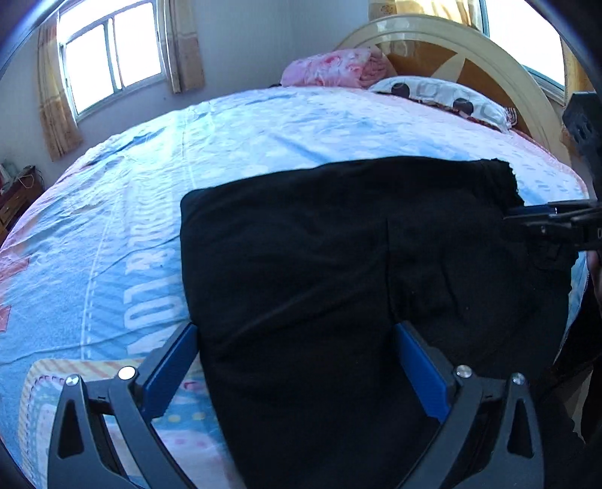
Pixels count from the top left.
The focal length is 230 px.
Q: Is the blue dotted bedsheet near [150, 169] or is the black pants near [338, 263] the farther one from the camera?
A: blue dotted bedsheet
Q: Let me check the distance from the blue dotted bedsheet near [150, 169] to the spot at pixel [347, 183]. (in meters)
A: 0.337
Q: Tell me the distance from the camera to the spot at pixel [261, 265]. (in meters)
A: 0.110
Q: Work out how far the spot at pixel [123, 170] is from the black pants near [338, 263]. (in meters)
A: 0.452
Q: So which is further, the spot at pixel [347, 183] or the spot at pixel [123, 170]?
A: spot at pixel [123, 170]
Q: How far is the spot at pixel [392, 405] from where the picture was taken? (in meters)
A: 0.077
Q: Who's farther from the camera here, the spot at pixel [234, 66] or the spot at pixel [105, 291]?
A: spot at pixel [234, 66]
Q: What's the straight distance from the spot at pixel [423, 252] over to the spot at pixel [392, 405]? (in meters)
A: 0.080
